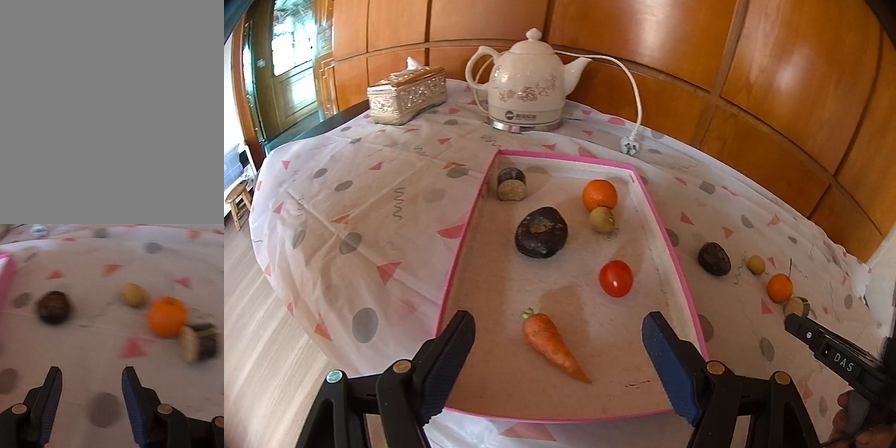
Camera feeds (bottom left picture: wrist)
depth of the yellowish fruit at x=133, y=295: 21 cm
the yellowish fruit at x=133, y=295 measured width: 3 cm
